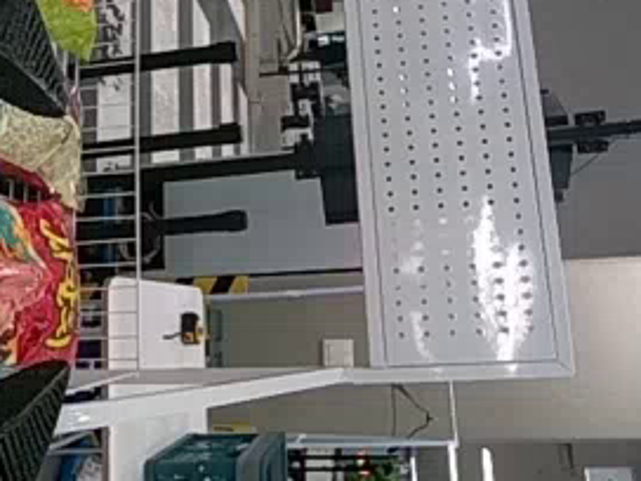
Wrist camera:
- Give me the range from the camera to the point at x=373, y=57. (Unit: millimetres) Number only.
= 560
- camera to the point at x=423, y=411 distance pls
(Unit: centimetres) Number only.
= 205.1
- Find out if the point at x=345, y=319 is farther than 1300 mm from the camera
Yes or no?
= Yes
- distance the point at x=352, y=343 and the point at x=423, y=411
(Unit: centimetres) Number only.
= 37.3
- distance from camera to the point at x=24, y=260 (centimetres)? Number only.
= 39.8
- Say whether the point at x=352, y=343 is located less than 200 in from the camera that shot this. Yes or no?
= Yes
